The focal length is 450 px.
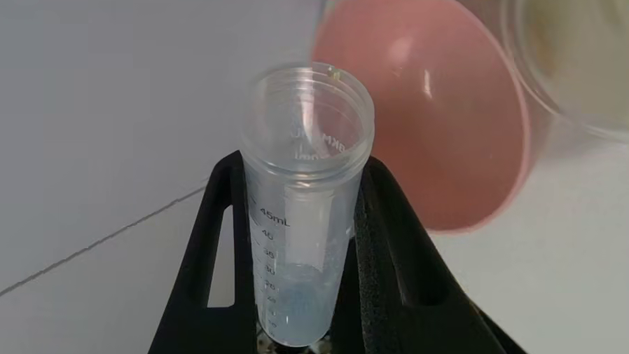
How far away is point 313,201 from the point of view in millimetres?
110

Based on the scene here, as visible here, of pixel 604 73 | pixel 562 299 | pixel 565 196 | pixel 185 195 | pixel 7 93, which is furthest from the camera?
pixel 185 195

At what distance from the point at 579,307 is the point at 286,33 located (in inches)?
11.50

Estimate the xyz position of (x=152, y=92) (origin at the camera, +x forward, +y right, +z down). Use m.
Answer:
(0.305, -0.113, -0.059)

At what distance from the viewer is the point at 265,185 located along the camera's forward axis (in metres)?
0.109

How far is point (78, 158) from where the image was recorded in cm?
29.5

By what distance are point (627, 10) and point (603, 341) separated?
21.7 cm

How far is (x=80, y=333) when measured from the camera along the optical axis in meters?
0.442

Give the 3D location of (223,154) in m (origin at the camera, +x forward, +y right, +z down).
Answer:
(0.415, -0.085, -0.021)

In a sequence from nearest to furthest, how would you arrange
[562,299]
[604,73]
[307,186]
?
[307,186] → [604,73] → [562,299]

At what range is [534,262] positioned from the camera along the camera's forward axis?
1.124ft

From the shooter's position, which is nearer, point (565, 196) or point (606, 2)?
point (606, 2)

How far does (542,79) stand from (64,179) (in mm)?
313

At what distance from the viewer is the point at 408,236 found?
0.097 m

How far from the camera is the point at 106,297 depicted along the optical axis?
433 mm

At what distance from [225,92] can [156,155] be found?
75 mm

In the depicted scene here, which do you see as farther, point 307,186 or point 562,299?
point 562,299

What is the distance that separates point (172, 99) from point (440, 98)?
189 mm

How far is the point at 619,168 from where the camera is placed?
0.272m

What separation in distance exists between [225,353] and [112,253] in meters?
0.366

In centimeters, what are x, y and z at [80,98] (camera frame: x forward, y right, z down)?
(26.6, -14.5, -4.9)

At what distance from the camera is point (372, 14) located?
27.8cm

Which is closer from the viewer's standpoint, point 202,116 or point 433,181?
point 433,181
